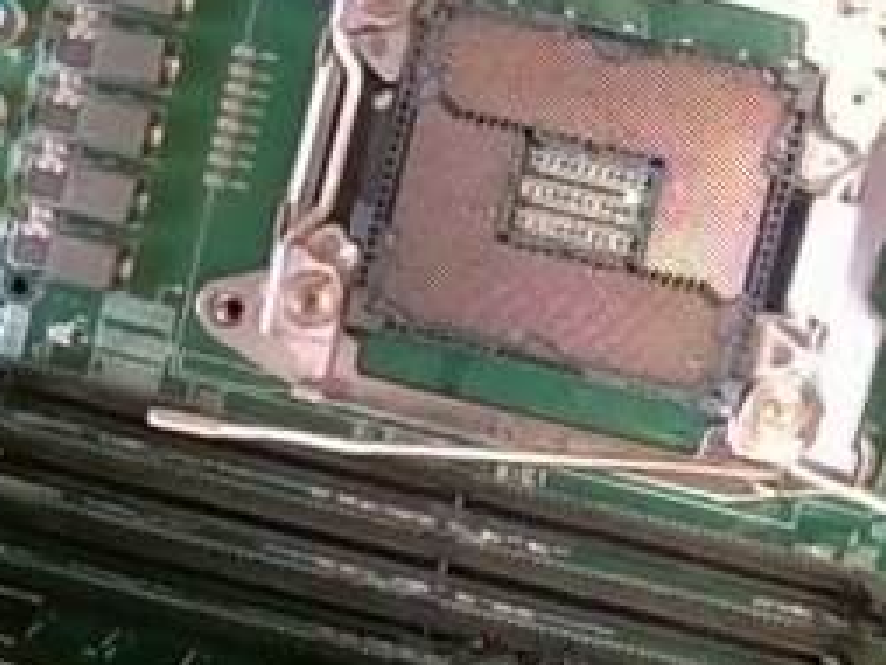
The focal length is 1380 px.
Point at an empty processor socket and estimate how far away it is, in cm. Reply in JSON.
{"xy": [583, 169], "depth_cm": 20.2}
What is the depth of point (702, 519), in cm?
20.5
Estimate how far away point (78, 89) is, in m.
0.206
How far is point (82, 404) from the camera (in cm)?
20.5
